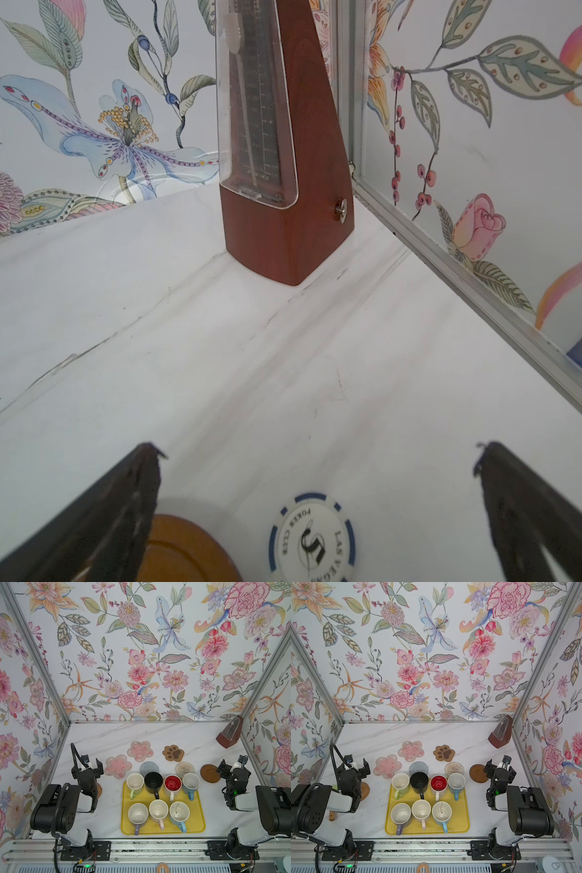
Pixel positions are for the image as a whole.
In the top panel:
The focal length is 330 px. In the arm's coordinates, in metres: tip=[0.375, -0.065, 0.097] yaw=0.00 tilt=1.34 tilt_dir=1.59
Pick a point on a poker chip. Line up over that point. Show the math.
Poker chip: pixel (311, 542)
Going straight down, the gripper lands at: (324, 545)
Offset right in the image ≈ -0.006 m
Offset up in the image ≈ 0.002 m
Image right, in the arm's axes = (cos(yaw), sin(yaw)) = (cos(0.00), sin(0.00)) = (1.000, 0.000)
Image up, in the arm's axes = (-sin(yaw), cos(yaw)) = (0.000, 1.000)
Move = offset right × image right + offset up × image up = -0.006 × (1.000, 0.000) + 0.002 × (0.000, 1.000) = (-0.006, 0.002) m
Target = tip + move = (0.375, -0.065) + (-0.006, 0.002) = (0.369, -0.063) m
Distance to move = √((-0.006)² + 0.002²) = 0.006 m
Lined up to begin with (within 0.02 m)? 0.006 < 0.02, so yes
